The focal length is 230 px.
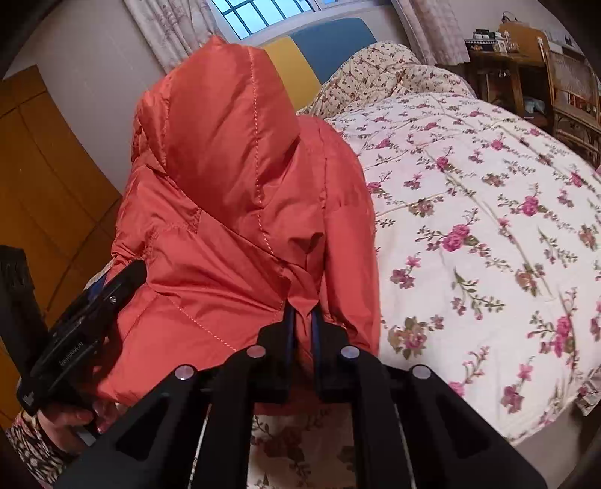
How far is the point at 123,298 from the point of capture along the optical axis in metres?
0.12

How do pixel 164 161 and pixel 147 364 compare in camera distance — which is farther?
pixel 164 161

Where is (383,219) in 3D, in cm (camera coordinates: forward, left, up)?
(21.1, -8.0, 3.2)

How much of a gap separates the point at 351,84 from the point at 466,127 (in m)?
0.82

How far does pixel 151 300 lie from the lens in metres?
0.12

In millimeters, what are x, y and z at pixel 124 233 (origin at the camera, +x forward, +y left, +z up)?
(146, 142, 15)

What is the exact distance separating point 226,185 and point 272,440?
0.17 m

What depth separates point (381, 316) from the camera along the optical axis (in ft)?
0.49

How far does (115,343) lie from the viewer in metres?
0.10

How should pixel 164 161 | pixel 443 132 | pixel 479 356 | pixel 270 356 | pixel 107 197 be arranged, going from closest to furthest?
pixel 270 356 < pixel 479 356 < pixel 164 161 < pixel 443 132 < pixel 107 197

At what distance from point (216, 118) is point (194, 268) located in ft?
0.30

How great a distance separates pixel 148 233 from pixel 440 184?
0.27 m

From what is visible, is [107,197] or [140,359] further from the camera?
[107,197]

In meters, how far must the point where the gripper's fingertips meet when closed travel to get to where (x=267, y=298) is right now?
0.02

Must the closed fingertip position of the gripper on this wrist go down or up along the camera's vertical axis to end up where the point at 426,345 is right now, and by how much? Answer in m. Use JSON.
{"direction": "down", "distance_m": 0.023}

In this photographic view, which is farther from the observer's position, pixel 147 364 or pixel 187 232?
pixel 187 232

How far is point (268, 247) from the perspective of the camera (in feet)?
0.40

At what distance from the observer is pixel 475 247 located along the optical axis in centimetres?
14.5

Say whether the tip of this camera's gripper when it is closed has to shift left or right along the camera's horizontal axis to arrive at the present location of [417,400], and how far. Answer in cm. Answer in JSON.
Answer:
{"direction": "right", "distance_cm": 3.5}

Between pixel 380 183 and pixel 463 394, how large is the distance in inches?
8.93

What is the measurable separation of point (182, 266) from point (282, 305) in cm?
6.5

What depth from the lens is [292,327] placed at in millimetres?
101

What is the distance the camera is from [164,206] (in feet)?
0.46

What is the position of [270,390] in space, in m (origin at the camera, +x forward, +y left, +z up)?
(0.066, 0.010, -0.046)

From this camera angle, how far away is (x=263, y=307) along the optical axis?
0.429 ft

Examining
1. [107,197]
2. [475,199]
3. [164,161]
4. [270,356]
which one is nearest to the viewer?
[270,356]

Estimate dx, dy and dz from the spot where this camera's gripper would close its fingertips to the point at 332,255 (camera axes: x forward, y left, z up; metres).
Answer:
(0.005, -0.018, 0.034)
